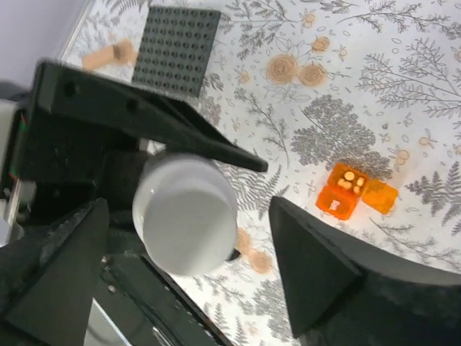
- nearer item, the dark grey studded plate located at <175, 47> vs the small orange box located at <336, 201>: The small orange box.
